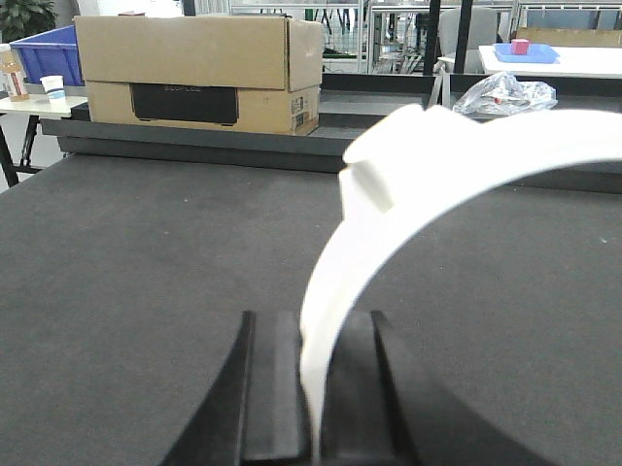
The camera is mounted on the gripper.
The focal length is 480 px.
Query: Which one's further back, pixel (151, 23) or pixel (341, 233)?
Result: Pixel (151, 23).
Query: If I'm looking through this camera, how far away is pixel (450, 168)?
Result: 0.088 m.
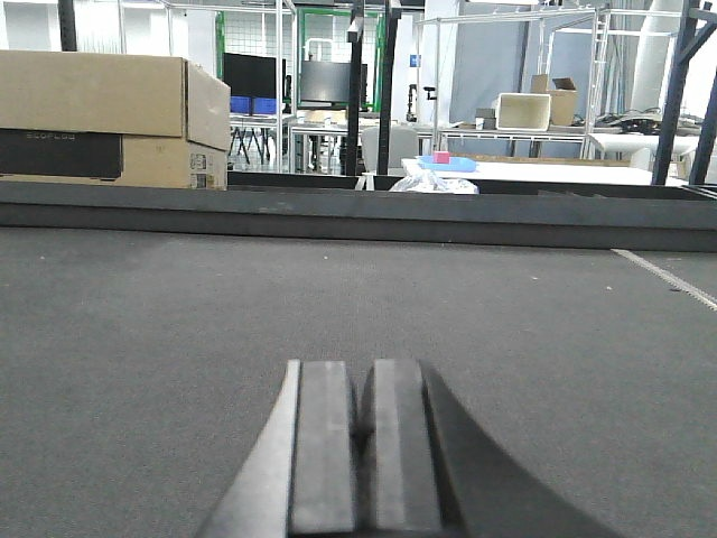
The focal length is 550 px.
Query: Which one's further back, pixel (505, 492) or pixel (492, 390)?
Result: Pixel (492, 390).
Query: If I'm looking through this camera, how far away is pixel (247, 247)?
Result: 0.881 m.
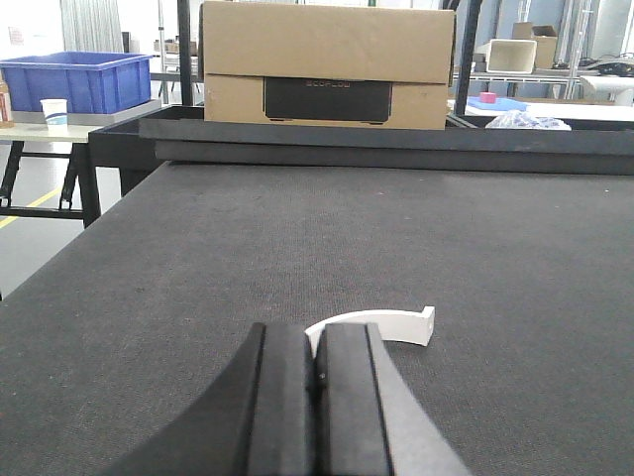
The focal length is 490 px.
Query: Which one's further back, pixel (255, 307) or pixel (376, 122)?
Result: Pixel (376, 122).
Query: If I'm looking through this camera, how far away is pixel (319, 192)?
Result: 0.781 m.
